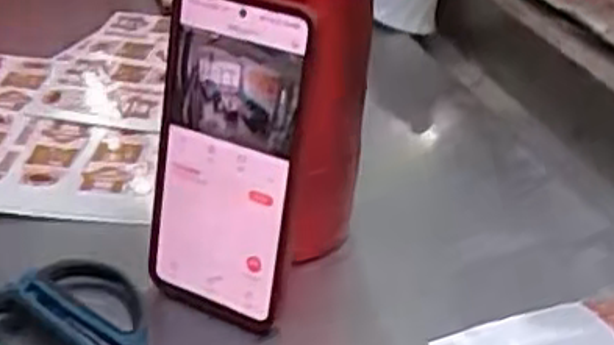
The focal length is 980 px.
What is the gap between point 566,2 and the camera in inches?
32.45

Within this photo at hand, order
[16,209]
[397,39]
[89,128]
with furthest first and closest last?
1. [397,39]
2. [89,128]
3. [16,209]

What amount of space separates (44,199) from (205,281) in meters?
0.15

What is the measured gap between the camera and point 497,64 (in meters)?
0.81

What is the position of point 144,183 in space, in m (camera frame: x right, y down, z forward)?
(-0.106, 0.007, 0.634)

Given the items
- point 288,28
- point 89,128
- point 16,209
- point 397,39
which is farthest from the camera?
point 397,39

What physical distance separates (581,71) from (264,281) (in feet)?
1.00

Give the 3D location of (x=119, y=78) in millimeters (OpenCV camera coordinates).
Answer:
(-148, -74, 765)

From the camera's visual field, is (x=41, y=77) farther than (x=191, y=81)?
Yes

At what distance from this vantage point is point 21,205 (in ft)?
1.96

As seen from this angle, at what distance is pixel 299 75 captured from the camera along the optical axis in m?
0.46

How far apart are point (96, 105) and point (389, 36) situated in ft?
0.96

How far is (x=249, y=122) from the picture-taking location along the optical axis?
0.48 meters

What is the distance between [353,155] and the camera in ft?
1.77

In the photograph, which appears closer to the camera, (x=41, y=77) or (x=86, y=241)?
(x=86, y=241)

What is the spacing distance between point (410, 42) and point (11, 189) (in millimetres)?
426

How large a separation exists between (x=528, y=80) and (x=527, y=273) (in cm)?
21.6

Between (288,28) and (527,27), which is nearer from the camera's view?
(288,28)

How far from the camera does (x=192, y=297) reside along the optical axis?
0.52m

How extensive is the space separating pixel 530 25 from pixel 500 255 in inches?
8.54

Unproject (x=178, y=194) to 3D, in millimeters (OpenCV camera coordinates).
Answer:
(-67, 11, 511)

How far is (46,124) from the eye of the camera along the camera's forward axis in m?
0.69

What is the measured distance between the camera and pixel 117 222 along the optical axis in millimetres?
595
